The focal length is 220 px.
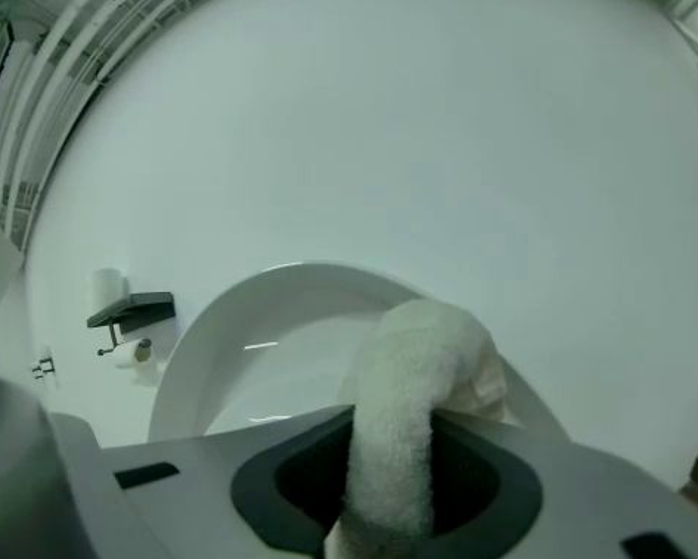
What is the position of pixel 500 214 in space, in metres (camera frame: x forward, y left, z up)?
(0.235, -0.186, 0.086)

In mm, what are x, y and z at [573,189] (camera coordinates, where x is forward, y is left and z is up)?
(210, -307, 138)

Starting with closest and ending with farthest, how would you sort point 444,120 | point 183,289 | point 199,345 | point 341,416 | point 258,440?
point 258,440 → point 341,416 → point 199,345 → point 444,120 → point 183,289

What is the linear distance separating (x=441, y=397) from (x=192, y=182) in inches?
21.10

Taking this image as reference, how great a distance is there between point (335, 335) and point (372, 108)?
349 mm

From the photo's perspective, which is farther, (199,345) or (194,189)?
(194,189)

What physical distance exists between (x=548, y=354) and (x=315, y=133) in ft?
1.515

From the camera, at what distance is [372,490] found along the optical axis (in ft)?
0.215

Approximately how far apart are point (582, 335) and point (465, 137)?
316 millimetres

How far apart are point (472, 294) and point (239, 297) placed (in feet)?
0.781

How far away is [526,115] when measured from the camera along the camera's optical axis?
248 millimetres

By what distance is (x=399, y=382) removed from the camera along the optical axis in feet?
0.266

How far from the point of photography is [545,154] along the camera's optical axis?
229 mm

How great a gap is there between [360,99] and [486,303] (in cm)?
36.8

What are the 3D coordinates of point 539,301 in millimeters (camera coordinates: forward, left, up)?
(208, -227, -23)

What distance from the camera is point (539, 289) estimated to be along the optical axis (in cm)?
21.0

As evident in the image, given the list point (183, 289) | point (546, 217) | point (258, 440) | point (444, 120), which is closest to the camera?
point (258, 440)

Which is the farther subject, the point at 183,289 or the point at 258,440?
the point at 183,289

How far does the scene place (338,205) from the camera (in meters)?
0.297

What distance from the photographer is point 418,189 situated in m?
0.269

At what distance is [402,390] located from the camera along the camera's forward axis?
0.259 ft

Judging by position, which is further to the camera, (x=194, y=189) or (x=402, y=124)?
(x=194, y=189)

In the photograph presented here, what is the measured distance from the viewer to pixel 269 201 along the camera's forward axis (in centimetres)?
33.3
